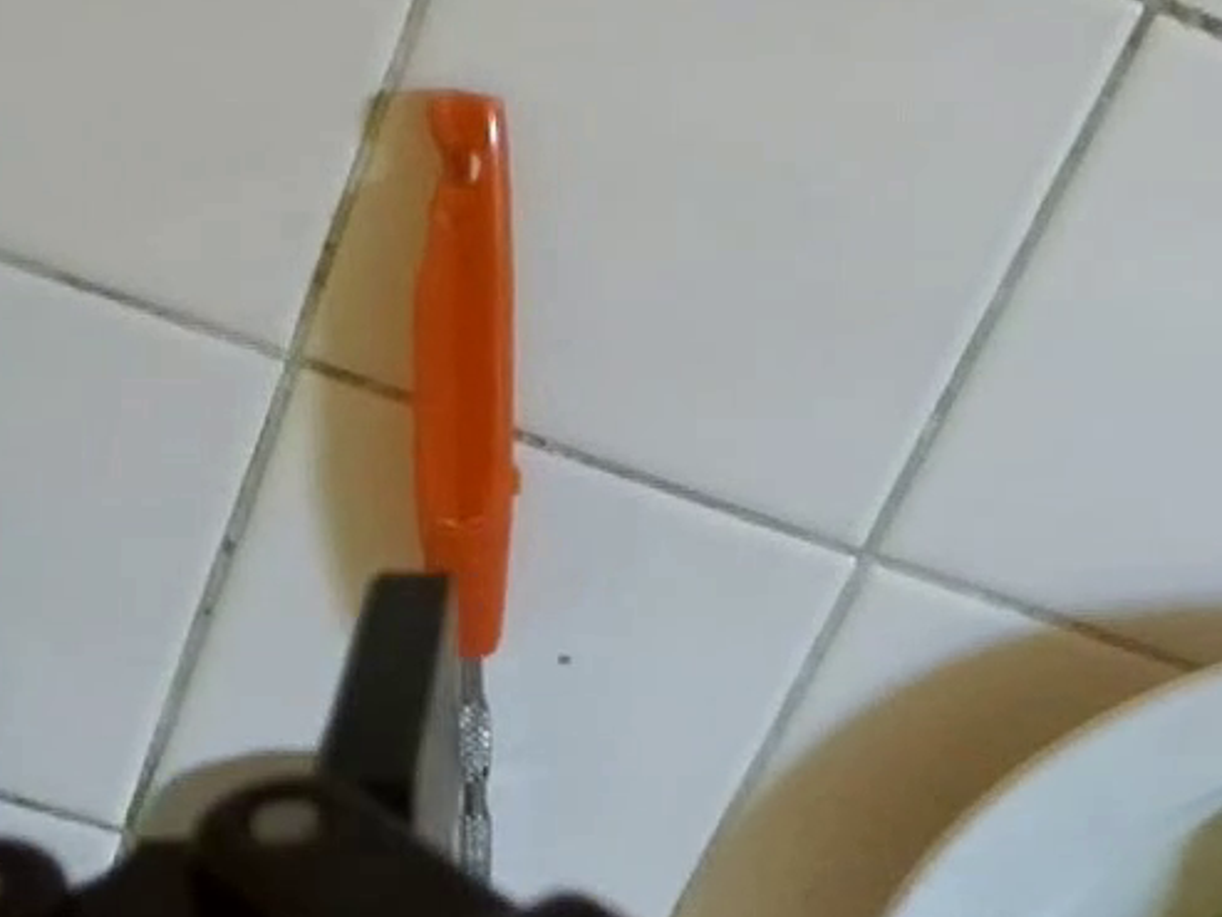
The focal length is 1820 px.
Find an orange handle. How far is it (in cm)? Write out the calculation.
Position in the image: (459, 308)
Opposite edges: (457, 92), (469, 657)
Apparent size = sqrt((469 - 457)**2 + (657 - 92)**2) = 565 px
Actual size ~ 10.3 cm
Distance = focal length * actual size / apparent size = 1820 * 10.3 / 565 = 33.2 cm
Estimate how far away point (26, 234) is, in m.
0.316
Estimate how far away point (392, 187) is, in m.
0.313
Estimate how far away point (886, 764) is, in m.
0.364
